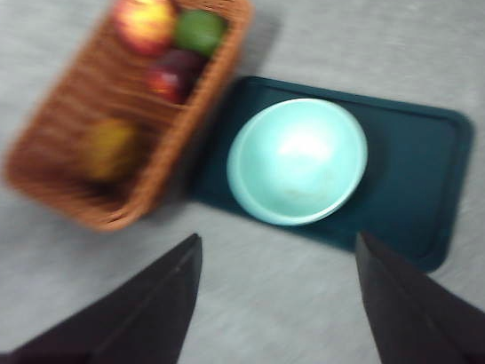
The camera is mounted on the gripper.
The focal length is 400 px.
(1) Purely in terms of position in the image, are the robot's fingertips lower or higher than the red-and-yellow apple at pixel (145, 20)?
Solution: lower
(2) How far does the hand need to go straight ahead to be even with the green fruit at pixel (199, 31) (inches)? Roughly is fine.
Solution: approximately 15 in
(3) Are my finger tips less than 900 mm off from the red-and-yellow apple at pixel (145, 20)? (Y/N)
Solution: Y
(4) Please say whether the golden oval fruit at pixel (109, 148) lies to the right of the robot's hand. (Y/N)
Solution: N
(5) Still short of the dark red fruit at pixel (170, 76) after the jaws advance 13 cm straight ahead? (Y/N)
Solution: Y
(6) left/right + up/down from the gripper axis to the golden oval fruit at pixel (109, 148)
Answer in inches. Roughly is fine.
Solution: left by 7 in, down by 3 in
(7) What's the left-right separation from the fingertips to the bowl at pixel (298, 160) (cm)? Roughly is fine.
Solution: right by 2 cm
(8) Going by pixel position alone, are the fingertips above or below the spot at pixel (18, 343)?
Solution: above
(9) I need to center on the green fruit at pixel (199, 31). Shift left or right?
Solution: left
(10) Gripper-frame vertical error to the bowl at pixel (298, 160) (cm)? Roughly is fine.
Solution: down by 9 cm
